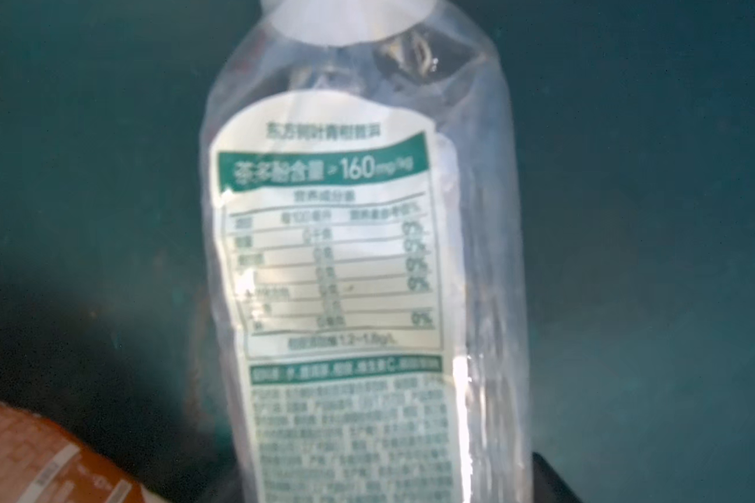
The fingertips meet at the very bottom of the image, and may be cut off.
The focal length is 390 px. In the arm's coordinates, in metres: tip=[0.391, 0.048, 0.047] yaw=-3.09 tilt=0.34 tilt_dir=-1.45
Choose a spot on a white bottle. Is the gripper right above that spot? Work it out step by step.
White bottle: pixel (362, 204)
Where the gripper would land: (374, 476)
Offset right in the image ~ -0.002 m
Offset up in the image ~ 0.061 m
Image right, in the arm's axes = (cos(yaw), sin(yaw)) = (cos(-3.09), sin(-3.09)) = (-0.999, -0.052)
Image up, in the arm's axes = (-sin(yaw), cos(yaw)) = (0.052, -0.999)
Move = offset right * image right + offset up * image up = -0.002 * (-0.999, -0.052) + 0.061 * (0.052, -0.999) = (0.005, -0.061) m
Target = tip + move = (0.391, 0.048) + (0.005, -0.061) = (0.396, -0.013) m
Distance to move = sqrt(0.005**2 + (-0.061)**2) = 0.061 m
Lined up (within 0.02 m)? 0.061 >= 0.02, so no
